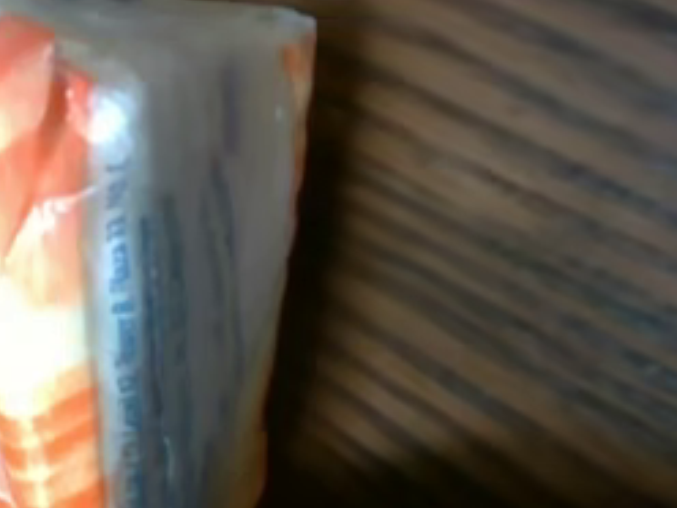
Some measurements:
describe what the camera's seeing A blurry close-up of an orange and whitish plastic-wrapped pack with printed text, lying on a brown surface with dark wood-grain streaks.
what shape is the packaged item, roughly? It looks roughly rectangular, like a block.
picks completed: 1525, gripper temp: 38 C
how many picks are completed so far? 1525 picks are completed.
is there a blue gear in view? No, there's no blue gear in view.
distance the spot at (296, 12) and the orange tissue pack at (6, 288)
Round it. 4 centimetres
